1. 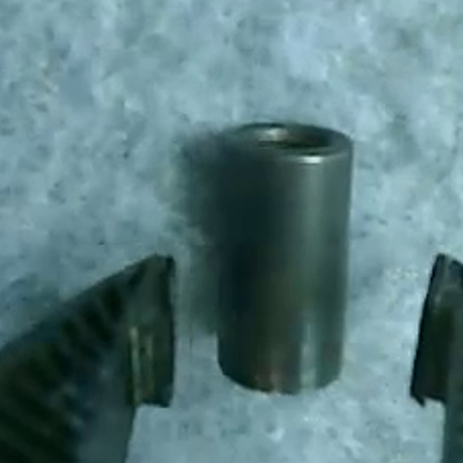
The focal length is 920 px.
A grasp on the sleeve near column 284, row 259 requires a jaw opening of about 1.8 cm.
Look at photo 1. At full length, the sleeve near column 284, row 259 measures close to 3.7 cm.
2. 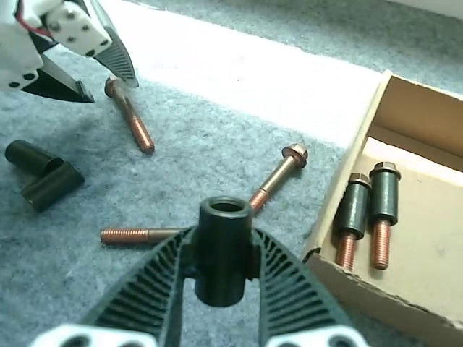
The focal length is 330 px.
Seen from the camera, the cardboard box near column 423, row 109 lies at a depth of 24.3 cm.
